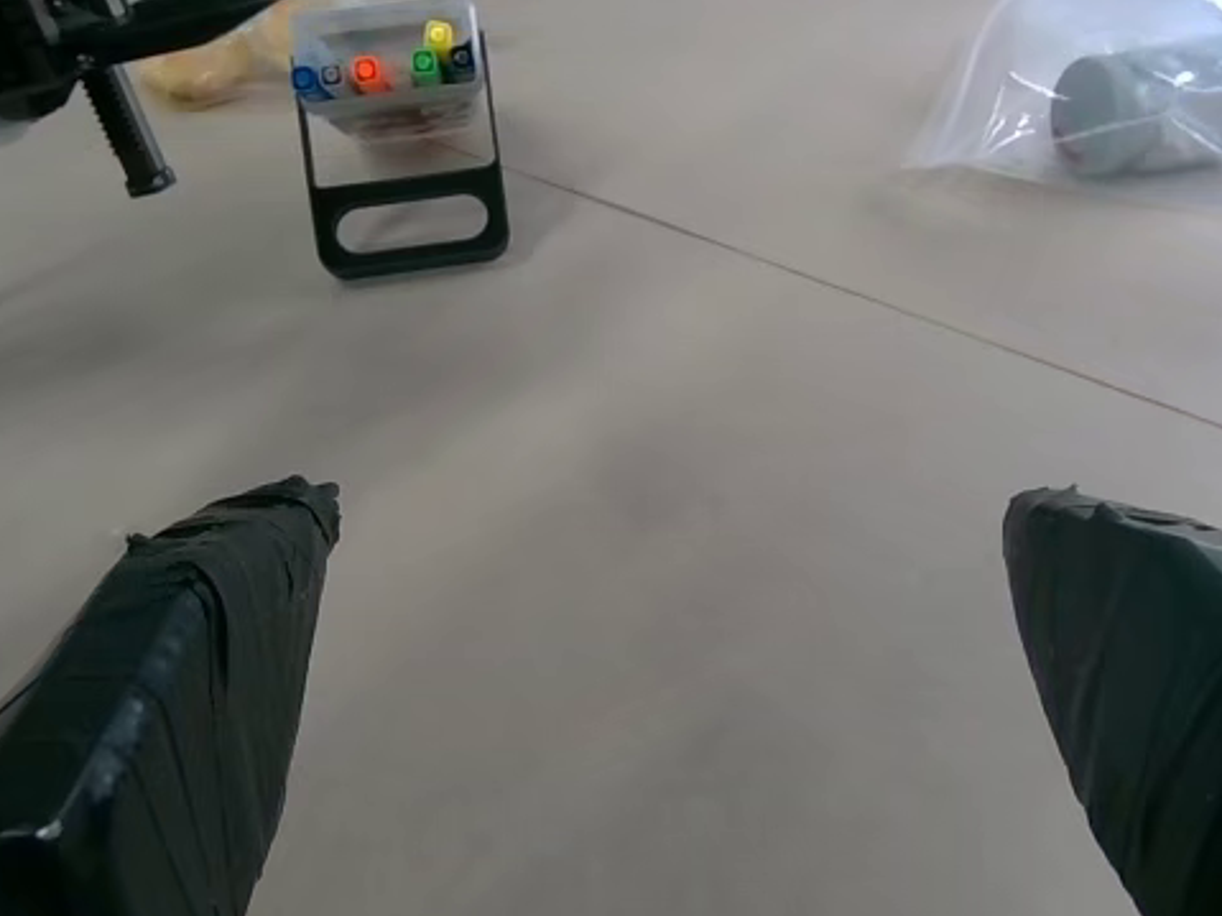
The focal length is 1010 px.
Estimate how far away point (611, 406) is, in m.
0.331
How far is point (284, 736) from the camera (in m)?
0.086
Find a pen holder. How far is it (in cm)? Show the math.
Position in the image: (389, 75)
Opposite edges: (382, 2), (415, 268)
Size in pixels = sqrt((415 - 382)**2 + (268 - 2)**2) = 268 px
Real size ~ 10.7 cm
Distance = focal length * real size / size in pixels = 1010 * 10.7 / 268 = 40.3 cm
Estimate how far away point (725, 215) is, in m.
0.426
